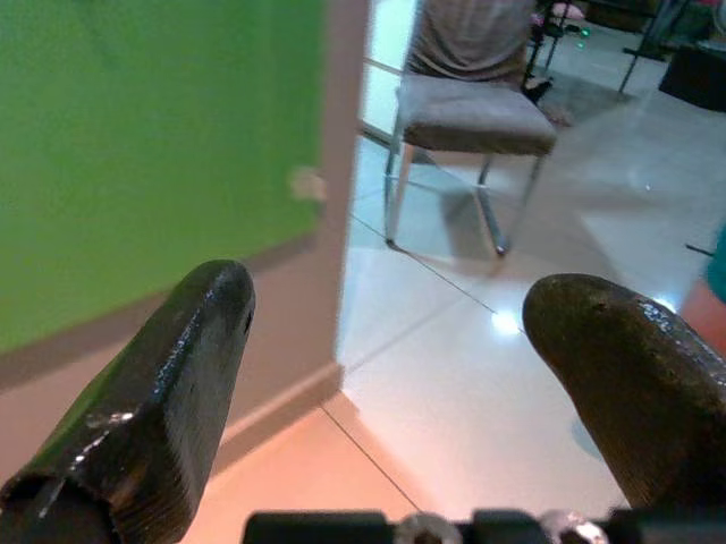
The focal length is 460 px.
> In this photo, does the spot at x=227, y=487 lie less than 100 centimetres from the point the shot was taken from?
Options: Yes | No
Yes
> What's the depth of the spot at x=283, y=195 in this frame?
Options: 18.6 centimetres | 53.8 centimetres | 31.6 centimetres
53.8 centimetres
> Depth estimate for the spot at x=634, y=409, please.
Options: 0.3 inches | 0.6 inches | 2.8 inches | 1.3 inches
2.8 inches
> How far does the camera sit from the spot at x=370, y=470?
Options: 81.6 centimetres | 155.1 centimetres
81.6 centimetres
